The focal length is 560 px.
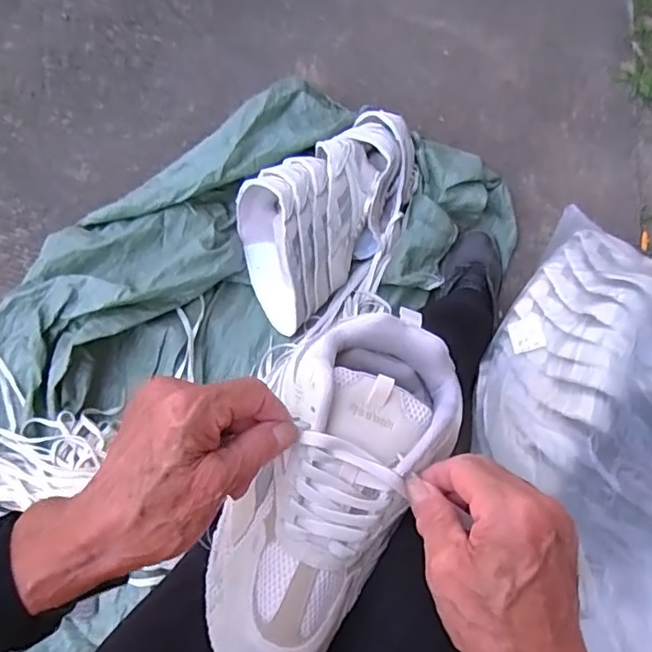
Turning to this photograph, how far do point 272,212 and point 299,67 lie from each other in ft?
1.30

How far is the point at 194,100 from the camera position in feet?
3.39

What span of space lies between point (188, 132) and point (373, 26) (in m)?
0.44

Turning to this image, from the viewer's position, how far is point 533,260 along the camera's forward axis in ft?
3.01

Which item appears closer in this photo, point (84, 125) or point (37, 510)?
point (37, 510)

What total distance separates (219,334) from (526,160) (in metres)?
0.63

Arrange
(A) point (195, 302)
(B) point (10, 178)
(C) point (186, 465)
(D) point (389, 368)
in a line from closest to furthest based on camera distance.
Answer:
(C) point (186, 465), (D) point (389, 368), (A) point (195, 302), (B) point (10, 178)

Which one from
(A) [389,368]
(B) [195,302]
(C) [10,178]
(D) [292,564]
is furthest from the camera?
(C) [10,178]

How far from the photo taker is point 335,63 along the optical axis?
1093 mm

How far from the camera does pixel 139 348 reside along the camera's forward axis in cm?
83.5

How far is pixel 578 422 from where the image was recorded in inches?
24.67

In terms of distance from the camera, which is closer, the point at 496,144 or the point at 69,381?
the point at 69,381

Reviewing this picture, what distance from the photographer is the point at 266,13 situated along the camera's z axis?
1.13 metres

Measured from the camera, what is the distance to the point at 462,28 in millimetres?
1136

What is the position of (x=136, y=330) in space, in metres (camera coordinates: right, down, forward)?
(-0.287, 0.007, 0.844)

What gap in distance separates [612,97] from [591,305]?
599 mm

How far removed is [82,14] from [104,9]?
0.04 m

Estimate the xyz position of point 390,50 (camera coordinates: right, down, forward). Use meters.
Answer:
(0.129, -0.548, 1.110)

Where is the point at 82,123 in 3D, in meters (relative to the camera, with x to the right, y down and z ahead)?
(-0.435, -0.362, 1.000)

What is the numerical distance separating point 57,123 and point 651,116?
43.17 inches

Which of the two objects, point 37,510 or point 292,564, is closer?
point 37,510

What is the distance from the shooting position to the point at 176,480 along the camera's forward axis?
0.883ft

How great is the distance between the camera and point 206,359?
826 millimetres
